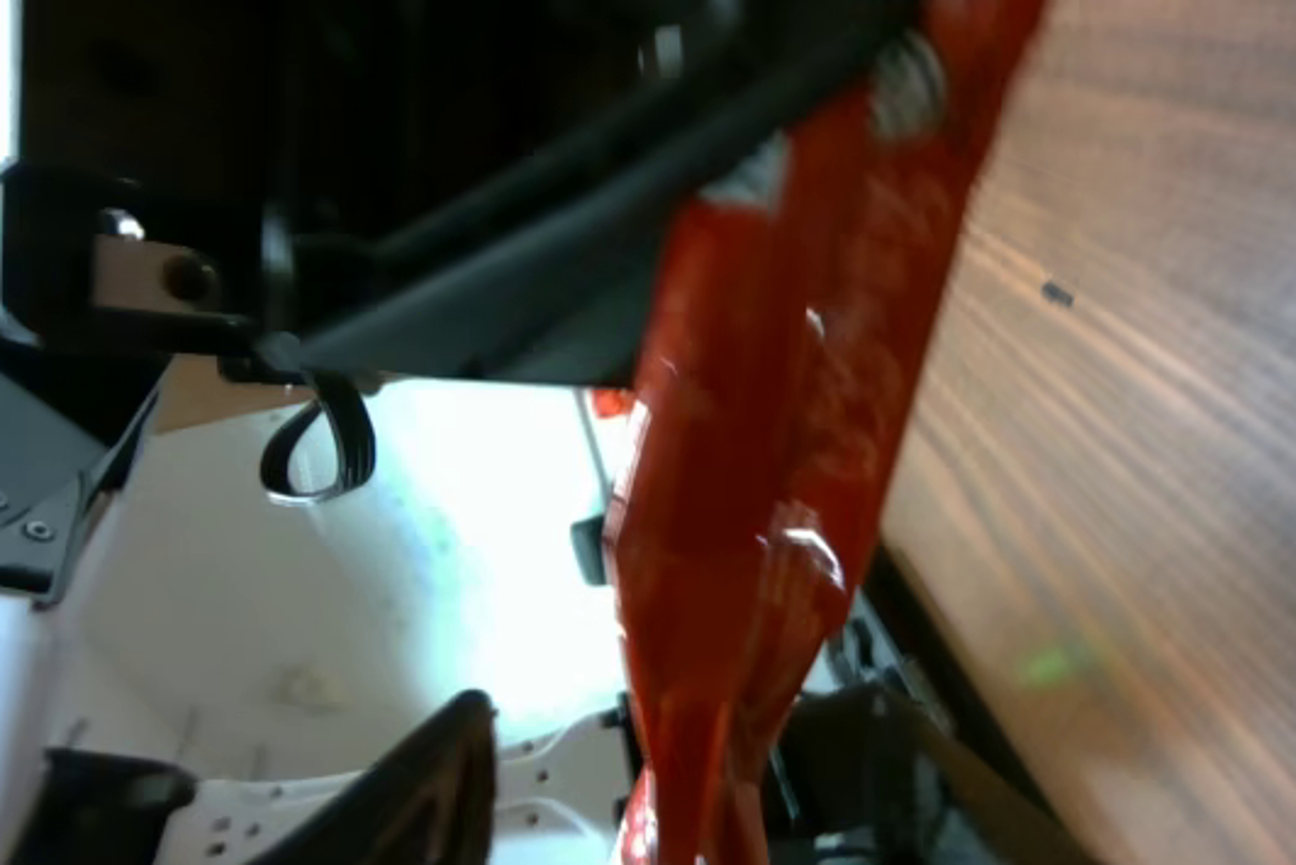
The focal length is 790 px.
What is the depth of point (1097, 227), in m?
0.197
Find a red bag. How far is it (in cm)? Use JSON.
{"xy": [812, 244], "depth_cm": 7.2}
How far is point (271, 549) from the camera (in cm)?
239.2
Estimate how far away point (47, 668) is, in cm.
23.5
